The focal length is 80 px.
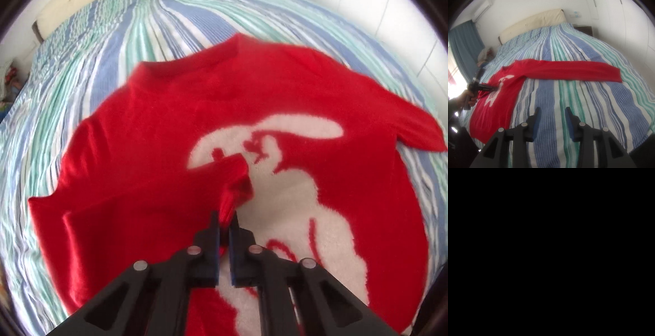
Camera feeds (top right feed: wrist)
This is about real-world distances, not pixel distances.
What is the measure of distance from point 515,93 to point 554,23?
162.1cm

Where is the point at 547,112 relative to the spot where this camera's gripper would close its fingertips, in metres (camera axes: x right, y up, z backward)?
(-0.015, -0.020, -0.054)

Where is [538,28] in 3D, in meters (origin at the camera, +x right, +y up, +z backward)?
(-0.291, 1.208, -1.245)

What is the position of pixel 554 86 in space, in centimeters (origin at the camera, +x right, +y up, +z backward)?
(0.4, 0.4, -23.0)

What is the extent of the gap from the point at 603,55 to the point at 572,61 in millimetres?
138

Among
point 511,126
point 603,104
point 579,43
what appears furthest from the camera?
point 579,43

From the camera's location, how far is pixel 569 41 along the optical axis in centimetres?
44.6

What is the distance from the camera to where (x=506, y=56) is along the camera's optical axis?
33.68 inches

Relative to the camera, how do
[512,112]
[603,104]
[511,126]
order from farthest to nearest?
[512,112], [511,126], [603,104]

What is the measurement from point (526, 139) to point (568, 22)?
200.9cm

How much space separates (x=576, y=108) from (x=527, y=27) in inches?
70.47

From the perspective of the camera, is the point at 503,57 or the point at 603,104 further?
the point at 503,57

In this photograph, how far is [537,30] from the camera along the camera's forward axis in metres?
1.209

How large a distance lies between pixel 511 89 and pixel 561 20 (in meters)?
1.640

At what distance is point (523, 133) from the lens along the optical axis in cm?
6.3

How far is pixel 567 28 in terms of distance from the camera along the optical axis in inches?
37.92

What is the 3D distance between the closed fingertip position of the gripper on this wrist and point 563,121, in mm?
50

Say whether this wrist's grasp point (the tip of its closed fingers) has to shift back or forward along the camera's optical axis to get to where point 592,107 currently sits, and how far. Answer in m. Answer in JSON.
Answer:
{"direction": "forward", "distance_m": 0.028}

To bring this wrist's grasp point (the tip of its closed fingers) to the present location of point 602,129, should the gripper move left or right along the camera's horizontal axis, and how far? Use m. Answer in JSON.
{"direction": "right", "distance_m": 0.051}

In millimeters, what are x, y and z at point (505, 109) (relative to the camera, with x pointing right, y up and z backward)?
(-153, -69, -219)

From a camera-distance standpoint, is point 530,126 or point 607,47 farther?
point 607,47

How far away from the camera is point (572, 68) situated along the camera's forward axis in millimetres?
261

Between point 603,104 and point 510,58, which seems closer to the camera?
point 603,104

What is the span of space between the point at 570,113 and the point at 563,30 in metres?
1.152

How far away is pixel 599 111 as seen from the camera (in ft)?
0.469

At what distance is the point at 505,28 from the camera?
1.296 m

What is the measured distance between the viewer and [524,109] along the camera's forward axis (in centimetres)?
20.5
